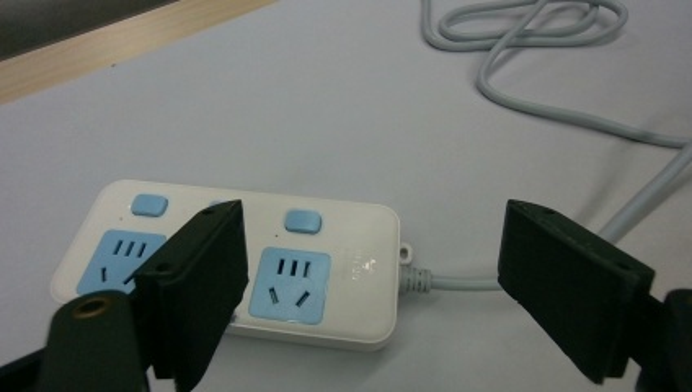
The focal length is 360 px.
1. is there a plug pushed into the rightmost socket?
no, it's empty
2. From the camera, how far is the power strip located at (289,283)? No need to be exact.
7 inches
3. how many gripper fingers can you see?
there are two gripper fingers in view.
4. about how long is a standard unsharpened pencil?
a new pencil is about 19 centimeters long.
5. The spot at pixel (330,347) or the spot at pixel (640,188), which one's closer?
the spot at pixel (330,347)
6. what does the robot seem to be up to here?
reaching for a power strip
